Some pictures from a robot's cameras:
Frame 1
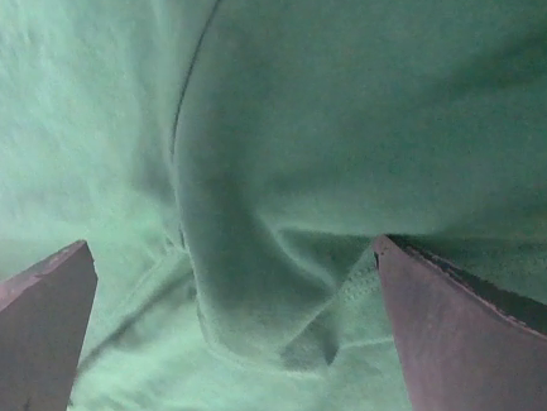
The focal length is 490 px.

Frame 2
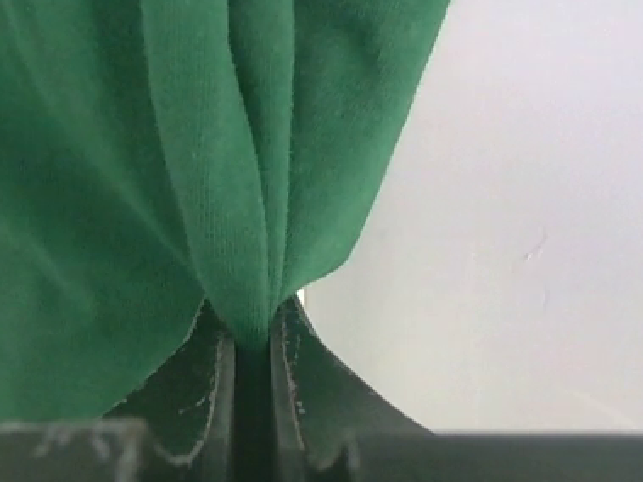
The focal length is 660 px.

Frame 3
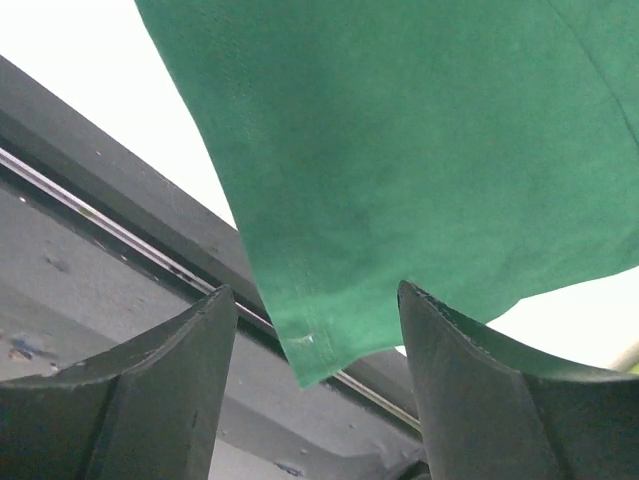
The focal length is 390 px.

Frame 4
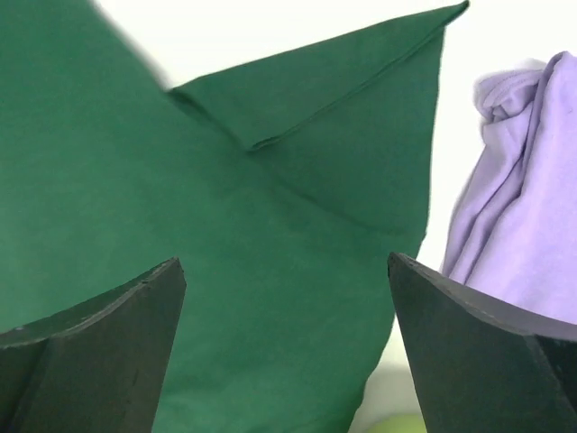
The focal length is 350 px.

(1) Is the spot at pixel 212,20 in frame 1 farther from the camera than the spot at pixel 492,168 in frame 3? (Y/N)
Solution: N.
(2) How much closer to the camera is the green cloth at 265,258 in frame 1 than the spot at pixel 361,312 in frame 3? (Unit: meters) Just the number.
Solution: 0.028
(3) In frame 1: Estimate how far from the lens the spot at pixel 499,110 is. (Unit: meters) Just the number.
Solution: 0.117
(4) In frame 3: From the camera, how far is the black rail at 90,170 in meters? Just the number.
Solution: 0.145
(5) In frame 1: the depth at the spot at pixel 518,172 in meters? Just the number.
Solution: 0.119
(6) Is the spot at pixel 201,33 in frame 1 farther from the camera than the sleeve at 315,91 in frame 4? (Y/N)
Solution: N.
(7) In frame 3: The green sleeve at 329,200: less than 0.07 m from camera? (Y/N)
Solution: N.
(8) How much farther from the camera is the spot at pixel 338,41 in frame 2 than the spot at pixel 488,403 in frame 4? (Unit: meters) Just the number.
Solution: 0.058
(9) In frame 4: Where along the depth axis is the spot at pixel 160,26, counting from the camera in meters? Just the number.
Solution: 0.277
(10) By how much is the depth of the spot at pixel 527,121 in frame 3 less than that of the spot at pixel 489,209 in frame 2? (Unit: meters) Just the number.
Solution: 0.263
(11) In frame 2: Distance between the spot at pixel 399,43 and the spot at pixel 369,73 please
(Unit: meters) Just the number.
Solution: 0.009
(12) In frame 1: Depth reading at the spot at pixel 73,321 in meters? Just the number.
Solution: 0.126
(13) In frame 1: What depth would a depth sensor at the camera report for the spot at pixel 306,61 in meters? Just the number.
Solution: 0.131
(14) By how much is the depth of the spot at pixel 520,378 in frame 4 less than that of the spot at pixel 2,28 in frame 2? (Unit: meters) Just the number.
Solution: 0.082
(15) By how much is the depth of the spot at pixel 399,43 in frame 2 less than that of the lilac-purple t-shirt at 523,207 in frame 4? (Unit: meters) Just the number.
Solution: 0.107
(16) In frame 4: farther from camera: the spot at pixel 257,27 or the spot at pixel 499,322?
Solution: spot at pixel 257,27
